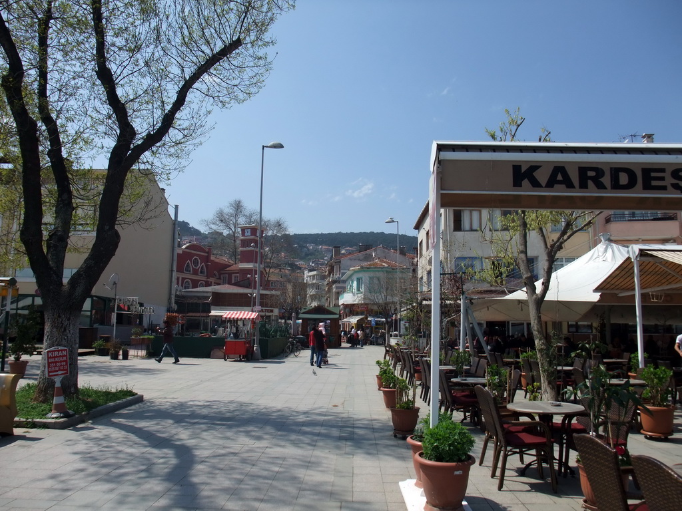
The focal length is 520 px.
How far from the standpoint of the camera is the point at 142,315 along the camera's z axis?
36.5 metres

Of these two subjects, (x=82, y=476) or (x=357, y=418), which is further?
(x=357, y=418)

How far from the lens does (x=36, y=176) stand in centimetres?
973

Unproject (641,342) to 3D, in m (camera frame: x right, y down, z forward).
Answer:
(5.44, 1.58, 9.32)

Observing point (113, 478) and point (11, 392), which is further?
point (11, 392)

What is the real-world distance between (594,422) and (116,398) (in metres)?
8.78

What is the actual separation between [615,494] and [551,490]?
2376 millimetres

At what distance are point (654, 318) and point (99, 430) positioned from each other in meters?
15.8

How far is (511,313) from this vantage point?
15992 mm

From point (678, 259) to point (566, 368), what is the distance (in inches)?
156

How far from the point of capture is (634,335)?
20453 mm

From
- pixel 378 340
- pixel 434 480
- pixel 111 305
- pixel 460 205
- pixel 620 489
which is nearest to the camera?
pixel 620 489

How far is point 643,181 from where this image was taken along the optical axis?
491 cm

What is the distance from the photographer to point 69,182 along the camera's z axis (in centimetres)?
1042

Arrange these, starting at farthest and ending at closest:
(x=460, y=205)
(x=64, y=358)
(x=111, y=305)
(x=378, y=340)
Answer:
(x=378, y=340) → (x=111, y=305) → (x=64, y=358) → (x=460, y=205)

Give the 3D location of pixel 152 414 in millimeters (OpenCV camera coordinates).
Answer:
(-3462, 2923, 9484)

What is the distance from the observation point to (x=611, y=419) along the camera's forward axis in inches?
199

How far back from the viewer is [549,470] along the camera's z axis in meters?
5.57

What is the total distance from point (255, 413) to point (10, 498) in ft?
16.7

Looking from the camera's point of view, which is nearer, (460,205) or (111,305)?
(460,205)

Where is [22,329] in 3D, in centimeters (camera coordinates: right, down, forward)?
(-909, 212, 1473)

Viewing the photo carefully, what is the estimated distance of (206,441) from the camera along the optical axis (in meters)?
7.39

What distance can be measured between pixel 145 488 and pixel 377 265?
162 ft
